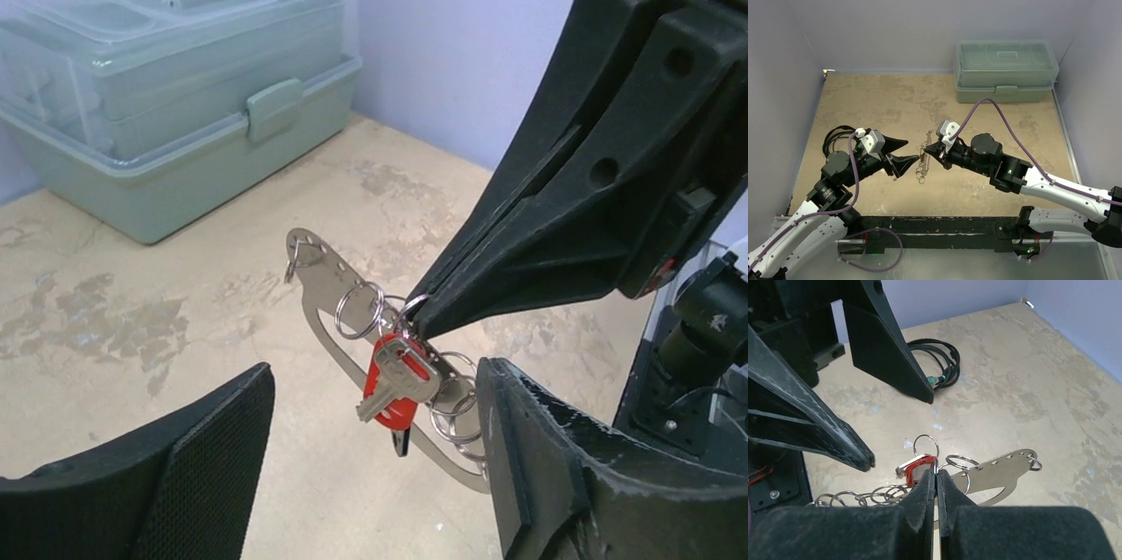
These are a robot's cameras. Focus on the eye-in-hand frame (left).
- Could you check if the keys at pixel x=395, y=375 is closer to the camera than 100 millimetres?
- nope
- What depth would a depth sensor at the camera report for the surface at x=606, y=81 (mm)? A rough figure will do. Don't use digits.
- one hundred forty millimetres
- From the camera's point of view, is the surface at x=204, y=204 more than 300 millimetres away?
- yep
- I want to know how far the surface at x=353, y=232 is from the camera. (Unit: mm) A rough figure will do. Don't use digits.
- six hundred forty-seven millimetres
- Tell me the distance from the viewpoint to the surface at x=455, y=40. (Unit: mm) A rough figure will do. Don't use digits.
- seven hundred sixty-one millimetres
- what depth is the surface at x=307, y=529 at
(Unit: mm) A rough figure will do. Don't use digits.
- three hundred eighty-four millimetres
- Need the closer of the surface at x=570, y=413 and the surface at x=464, y=238 to the camera.
- the surface at x=570, y=413
